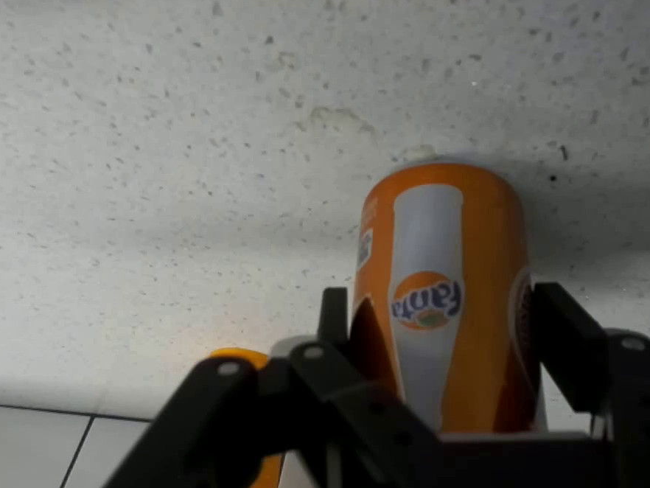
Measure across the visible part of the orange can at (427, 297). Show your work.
Physical size ≈ 4.6 cm
Opposite edges: (354, 297), (528, 297)
Size in the image = 528 - 354 = 174 px
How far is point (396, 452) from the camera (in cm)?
8.5
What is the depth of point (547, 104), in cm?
14.4
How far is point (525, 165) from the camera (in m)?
0.16
